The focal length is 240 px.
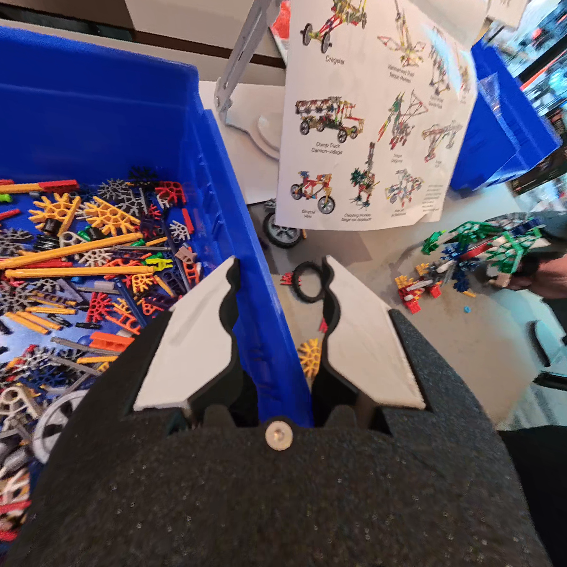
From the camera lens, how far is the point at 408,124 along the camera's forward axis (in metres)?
0.177

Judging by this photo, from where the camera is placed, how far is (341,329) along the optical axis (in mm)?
83

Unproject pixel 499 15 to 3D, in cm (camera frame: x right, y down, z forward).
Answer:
(21.0, -26.1, 23.1)

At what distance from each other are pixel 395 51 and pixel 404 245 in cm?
24.2

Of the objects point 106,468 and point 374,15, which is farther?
point 374,15

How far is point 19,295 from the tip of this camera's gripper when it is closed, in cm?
17.0

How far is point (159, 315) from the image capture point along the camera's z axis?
0.090 m

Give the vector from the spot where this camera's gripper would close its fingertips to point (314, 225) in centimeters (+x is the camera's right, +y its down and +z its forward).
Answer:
(2.5, -3.1, 3.8)

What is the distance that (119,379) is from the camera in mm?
67

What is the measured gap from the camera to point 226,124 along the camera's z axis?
0.900 feet

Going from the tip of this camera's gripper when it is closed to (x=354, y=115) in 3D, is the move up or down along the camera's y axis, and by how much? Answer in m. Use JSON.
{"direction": "up", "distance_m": 0.093}

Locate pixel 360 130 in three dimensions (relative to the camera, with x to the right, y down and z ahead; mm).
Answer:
(52, -103, 160)

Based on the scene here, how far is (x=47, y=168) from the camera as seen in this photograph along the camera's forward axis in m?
0.177

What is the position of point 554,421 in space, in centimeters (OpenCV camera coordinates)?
(218.7, 111.8, 192.2)

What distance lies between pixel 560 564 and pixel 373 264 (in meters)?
0.286

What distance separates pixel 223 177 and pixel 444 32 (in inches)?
8.05

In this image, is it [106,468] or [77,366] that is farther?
[77,366]

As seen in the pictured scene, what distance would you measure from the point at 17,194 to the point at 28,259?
64 millimetres

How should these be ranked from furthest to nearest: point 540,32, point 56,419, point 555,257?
point 540,32 > point 555,257 > point 56,419

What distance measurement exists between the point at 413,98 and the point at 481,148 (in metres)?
0.331

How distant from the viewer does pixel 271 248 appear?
10.19 inches

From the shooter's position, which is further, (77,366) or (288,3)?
(288,3)

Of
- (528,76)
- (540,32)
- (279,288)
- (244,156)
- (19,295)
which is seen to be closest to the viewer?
(19,295)

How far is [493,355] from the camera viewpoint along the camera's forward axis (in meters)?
0.351

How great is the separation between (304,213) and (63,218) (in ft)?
0.590

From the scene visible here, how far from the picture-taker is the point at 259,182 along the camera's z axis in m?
0.274

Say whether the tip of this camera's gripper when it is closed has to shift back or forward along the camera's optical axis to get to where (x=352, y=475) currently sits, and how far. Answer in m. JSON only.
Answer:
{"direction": "back", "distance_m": 0.106}
